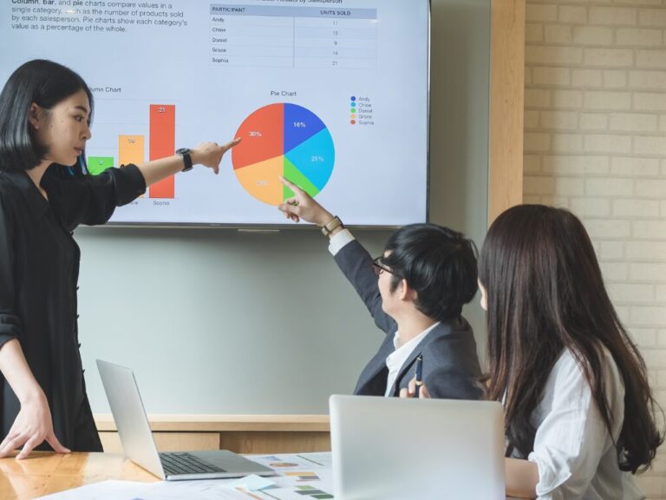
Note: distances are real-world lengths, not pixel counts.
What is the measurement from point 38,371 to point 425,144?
1.50 metres

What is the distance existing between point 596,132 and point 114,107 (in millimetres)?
1799

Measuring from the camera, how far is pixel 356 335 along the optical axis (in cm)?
310

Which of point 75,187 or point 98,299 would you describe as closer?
point 75,187

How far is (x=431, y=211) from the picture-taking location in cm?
314

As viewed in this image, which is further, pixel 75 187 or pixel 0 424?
pixel 75 187

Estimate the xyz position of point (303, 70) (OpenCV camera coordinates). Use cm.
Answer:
(-10, -60, 301)

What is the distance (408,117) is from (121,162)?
0.97m

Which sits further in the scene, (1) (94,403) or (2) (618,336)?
(1) (94,403)

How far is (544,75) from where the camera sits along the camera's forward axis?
3.46m

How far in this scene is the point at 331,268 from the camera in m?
3.09

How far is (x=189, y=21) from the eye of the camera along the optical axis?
2.98 meters

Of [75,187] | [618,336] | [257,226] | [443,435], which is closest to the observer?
[443,435]

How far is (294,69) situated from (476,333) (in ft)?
3.63

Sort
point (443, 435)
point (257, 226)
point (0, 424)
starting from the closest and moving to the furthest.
point (443, 435) < point (0, 424) < point (257, 226)

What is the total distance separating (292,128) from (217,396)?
3.09ft

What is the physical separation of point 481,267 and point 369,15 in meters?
1.49

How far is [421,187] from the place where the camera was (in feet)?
9.95

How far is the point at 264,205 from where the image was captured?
301 cm

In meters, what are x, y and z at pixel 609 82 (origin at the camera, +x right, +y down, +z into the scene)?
(1.06, -0.64, 3.47)

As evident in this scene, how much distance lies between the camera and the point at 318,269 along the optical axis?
10.1ft

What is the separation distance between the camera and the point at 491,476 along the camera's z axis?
143 centimetres

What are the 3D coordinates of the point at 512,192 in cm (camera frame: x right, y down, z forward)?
(62, -20, 313)
